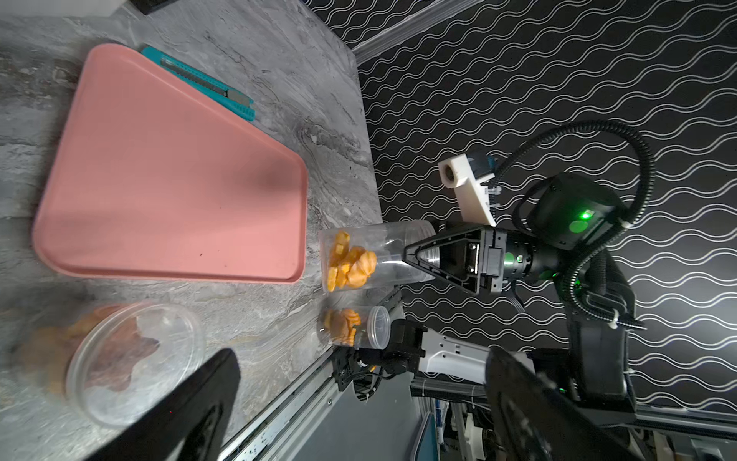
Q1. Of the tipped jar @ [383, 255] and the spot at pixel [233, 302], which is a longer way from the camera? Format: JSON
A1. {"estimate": "spot at pixel [233, 302]"}

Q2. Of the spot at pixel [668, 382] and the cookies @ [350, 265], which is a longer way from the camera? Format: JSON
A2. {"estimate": "spot at pixel [668, 382]"}

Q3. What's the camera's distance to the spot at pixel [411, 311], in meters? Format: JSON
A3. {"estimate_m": 0.829}

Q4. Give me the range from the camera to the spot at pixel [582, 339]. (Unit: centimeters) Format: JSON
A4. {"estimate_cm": 31.6}

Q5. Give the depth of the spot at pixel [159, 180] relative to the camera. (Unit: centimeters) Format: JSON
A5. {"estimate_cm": 28.1}

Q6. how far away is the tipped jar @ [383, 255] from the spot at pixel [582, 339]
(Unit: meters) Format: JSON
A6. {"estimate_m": 0.270}

